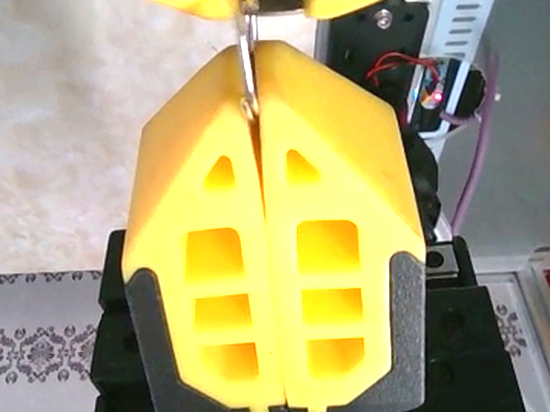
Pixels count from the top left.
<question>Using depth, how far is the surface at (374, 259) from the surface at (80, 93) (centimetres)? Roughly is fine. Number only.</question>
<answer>44</answer>
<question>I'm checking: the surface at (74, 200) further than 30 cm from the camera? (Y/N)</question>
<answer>Y</answer>
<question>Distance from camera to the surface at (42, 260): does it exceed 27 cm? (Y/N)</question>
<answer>Y</answer>
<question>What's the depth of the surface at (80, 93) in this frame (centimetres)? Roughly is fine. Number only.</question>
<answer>49</answer>
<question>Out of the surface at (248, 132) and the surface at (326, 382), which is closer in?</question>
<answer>surface at (248, 132)</answer>
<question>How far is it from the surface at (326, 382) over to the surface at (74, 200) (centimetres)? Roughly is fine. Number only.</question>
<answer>53</answer>
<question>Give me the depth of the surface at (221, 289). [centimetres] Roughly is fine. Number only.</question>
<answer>10</answer>
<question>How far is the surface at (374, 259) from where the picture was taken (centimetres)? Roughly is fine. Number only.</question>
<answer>10</answer>
